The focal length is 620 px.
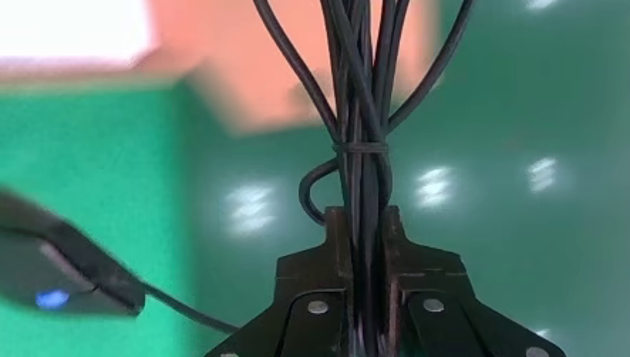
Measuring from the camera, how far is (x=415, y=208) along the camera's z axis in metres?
0.39

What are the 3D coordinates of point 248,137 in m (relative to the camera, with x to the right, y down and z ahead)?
(-0.034, -0.021, 0.324)

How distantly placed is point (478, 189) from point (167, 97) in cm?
22.2

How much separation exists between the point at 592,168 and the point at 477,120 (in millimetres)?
136

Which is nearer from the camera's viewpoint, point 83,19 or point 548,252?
point 83,19

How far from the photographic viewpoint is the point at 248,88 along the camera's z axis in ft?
1.05

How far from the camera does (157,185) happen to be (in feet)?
0.99

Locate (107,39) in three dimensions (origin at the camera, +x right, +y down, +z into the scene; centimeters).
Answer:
(-9.2, -6.2, 28.2)

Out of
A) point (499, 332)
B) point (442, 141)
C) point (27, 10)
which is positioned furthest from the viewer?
point (442, 141)

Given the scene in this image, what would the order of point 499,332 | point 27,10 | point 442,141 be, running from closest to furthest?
point 499,332, point 27,10, point 442,141

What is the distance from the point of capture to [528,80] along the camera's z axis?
428 millimetres

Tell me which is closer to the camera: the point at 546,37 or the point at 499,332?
the point at 499,332

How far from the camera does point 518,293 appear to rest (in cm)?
45.7

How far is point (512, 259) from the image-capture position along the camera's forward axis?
0.45m

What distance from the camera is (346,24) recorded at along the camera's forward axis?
13.2cm

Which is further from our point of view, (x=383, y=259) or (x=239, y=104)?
(x=239, y=104)

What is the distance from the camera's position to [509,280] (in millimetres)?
451

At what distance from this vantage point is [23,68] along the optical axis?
266 millimetres

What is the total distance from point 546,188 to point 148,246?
297 millimetres

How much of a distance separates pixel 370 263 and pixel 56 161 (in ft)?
0.61

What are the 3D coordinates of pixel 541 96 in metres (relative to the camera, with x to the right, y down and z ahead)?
(0.159, -0.057, 0.437)

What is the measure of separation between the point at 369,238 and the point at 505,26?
12.21 inches

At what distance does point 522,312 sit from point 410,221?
142 millimetres
